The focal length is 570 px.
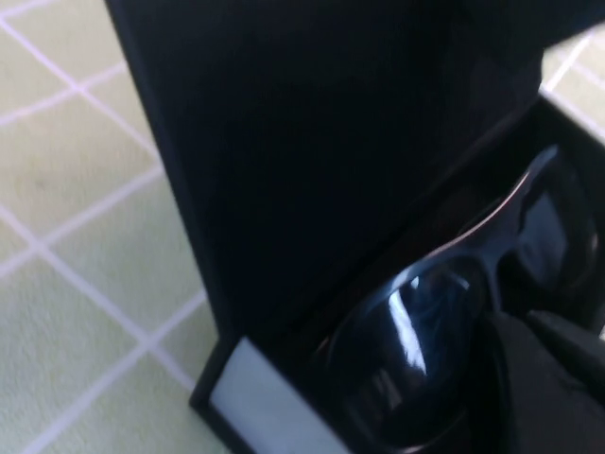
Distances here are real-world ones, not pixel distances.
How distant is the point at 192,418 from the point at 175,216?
6.0 centimetres

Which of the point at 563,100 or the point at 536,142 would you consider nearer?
the point at 536,142

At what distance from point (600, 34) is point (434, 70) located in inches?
11.15

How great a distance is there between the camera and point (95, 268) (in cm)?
15.1

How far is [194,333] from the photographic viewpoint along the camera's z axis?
149 mm

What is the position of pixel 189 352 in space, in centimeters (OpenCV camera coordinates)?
(-2.8, 3.0, 14.6)

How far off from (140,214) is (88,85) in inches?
2.11

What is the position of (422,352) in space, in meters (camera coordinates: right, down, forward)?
(0.022, 0.021, 0.101)

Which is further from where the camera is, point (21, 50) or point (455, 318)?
point (21, 50)

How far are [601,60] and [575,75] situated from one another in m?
0.038

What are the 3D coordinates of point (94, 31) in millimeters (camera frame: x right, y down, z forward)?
(-73, -72, 205)

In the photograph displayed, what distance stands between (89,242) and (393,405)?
95 millimetres

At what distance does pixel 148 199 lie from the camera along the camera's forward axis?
0.557ft

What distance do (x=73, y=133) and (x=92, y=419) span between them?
8.8cm

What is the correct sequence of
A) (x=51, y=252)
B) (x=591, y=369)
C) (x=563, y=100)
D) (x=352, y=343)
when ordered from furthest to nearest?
(x=563, y=100), (x=51, y=252), (x=352, y=343), (x=591, y=369)

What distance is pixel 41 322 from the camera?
138 millimetres

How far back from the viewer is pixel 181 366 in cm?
14.3

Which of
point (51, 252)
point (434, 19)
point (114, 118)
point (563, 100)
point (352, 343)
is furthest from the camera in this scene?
point (563, 100)

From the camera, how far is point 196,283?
0.158 m

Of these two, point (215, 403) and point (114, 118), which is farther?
point (114, 118)

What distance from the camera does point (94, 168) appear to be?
16.9 centimetres

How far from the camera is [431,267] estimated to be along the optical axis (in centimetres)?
10.6

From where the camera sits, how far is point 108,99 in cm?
18.8
